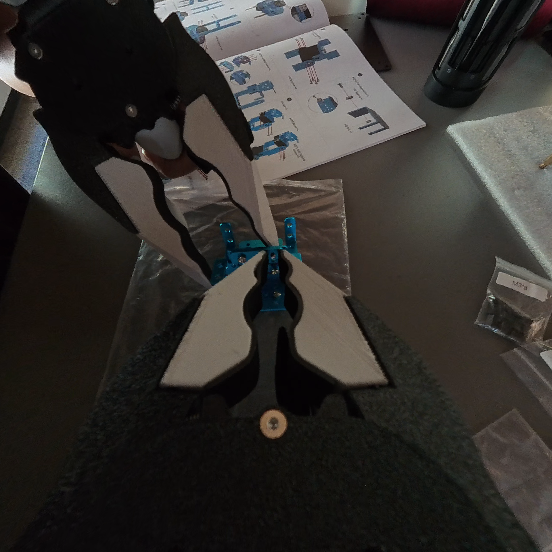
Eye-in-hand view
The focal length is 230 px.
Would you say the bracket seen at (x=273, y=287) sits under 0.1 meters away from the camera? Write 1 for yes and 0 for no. 0
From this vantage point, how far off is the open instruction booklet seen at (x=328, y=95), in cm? about 26.1 centimeters
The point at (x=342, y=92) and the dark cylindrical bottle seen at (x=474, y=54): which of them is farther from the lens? the point at (x=342, y=92)
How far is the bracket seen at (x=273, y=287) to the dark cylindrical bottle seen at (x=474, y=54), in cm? about 27.6 centimeters
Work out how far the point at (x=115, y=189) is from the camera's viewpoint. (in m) about 0.134 meters
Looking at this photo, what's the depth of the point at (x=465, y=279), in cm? about 17.4 centimeters
